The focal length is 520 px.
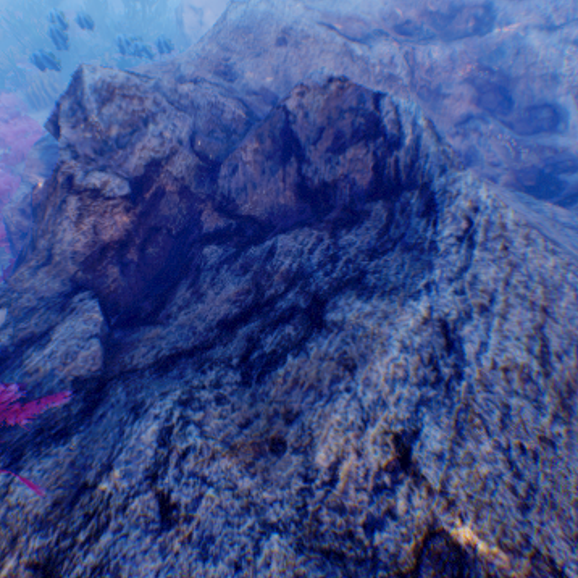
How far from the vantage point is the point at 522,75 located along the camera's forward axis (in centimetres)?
849

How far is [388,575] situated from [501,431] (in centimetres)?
97

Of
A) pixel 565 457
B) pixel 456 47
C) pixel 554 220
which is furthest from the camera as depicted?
pixel 456 47

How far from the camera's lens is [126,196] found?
187 inches

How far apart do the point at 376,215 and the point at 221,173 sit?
76.6 inches

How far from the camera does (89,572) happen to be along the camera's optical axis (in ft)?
7.66

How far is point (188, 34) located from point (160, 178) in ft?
46.9

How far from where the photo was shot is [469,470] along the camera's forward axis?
2845mm

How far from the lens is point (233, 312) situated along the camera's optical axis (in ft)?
13.3

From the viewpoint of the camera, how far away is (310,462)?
2695 millimetres

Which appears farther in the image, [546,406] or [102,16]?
[102,16]

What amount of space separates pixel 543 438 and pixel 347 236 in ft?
6.49

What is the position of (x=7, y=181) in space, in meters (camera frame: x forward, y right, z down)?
(9.06, -5.39, -2.05)

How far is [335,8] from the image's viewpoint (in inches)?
337

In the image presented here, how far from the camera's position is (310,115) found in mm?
5311

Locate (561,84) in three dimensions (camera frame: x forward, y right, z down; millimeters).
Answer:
(8287, 4038, -3128)

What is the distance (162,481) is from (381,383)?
4.19 ft

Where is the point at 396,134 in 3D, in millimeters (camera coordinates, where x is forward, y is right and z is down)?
(4615, 910, -1365)

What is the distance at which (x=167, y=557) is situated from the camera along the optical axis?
2.38 m

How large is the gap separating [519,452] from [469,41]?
7.82 m

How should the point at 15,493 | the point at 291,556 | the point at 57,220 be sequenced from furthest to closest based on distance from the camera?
the point at 57,220, the point at 15,493, the point at 291,556

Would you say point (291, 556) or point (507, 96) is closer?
point (291, 556)
